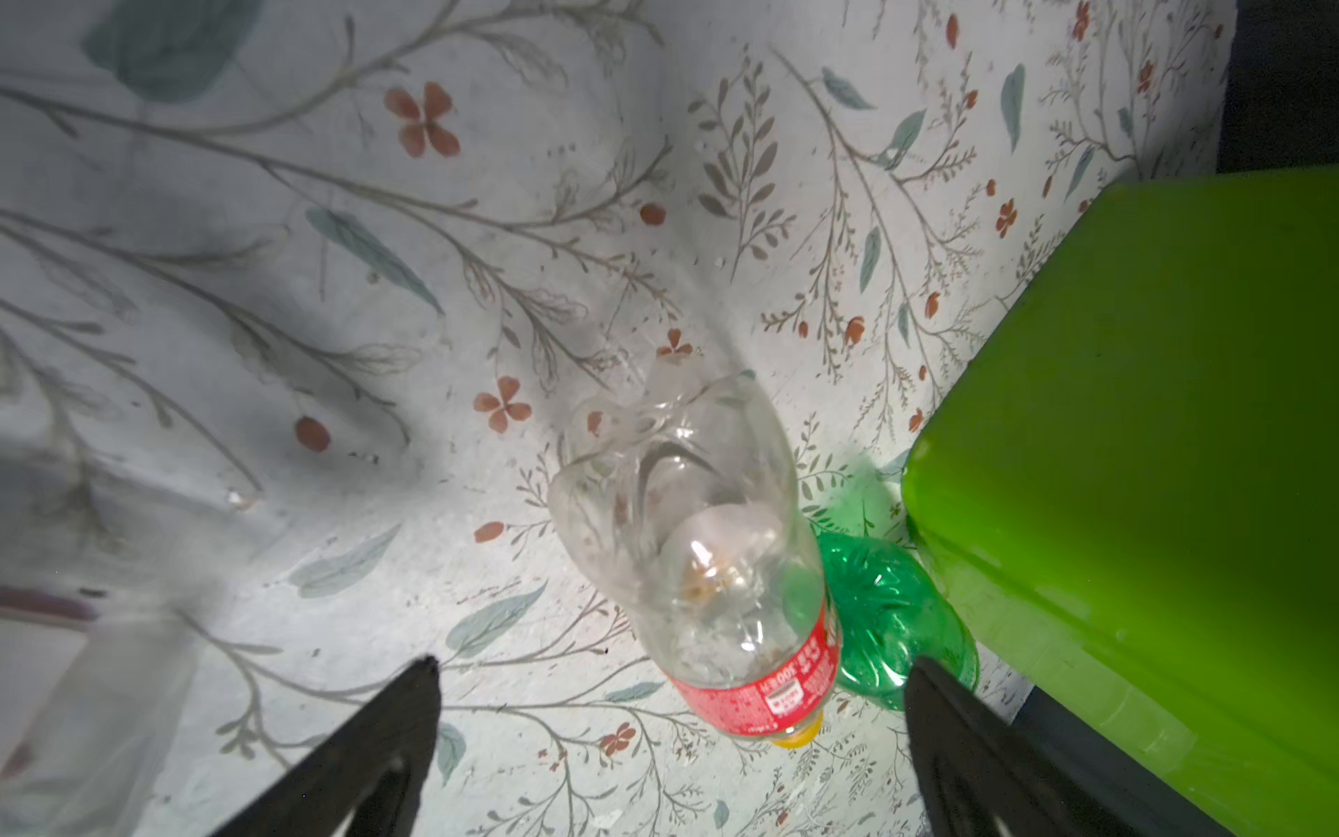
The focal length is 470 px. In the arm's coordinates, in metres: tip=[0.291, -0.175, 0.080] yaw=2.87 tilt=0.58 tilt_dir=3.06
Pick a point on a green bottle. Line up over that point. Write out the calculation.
Green bottle: at (891, 616)
Going straight down, the gripper lands at: (552, 529)
Gap right in the picture ≈ 0.114 m
Gap up in the picture ≈ -0.050 m
Picture right, in the arm's axes = (cos(yaw), sin(yaw)) = (cos(2.87), sin(2.87)) = (-0.963, 0.268)
Picture up, in the arm's axes = (-sin(yaw), cos(yaw)) = (-0.268, -0.963)
Move = gap right × picture right + gap up × picture up = 0.114 × (-0.963, 0.268) + (-0.050) × (-0.268, -0.963) = (-0.096, 0.079) m
Target = tip + move = (0.291, -0.175) + (-0.096, 0.079) = (0.195, -0.096) m
Length of the move = √((-0.096)² + 0.079²) = 0.124 m
Lined up before the move (within 0.02 m)? 0.124 ≥ 0.02, so no
